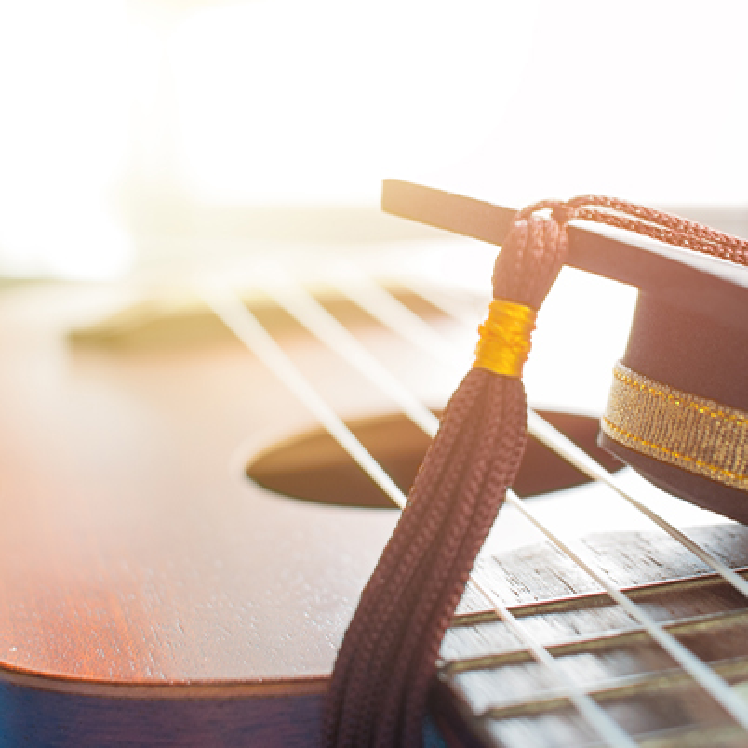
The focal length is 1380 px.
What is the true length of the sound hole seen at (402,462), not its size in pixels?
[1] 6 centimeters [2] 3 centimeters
[1] 6 centimeters
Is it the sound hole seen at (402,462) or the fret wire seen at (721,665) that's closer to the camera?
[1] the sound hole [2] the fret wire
[2] the fret wire
